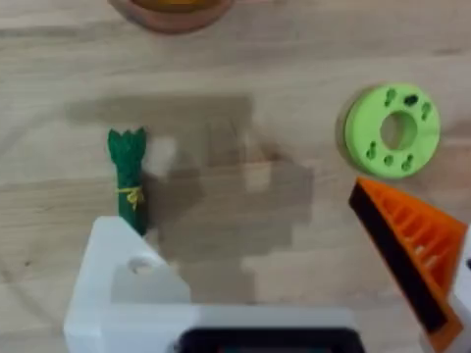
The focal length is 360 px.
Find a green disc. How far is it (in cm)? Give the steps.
Position in the image: (399, 101)
Edges: (344, 130), (440, 130)
Size in the image = 440 - 344 = 96 px
Actual size ≈ 9.1 cm
Depth = focal length * actual size / size in the image = 360 * 9.1 / 96 = 34.1 cm
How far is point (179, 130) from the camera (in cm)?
34.2
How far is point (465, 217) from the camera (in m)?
0.376
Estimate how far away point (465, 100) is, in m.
0.365
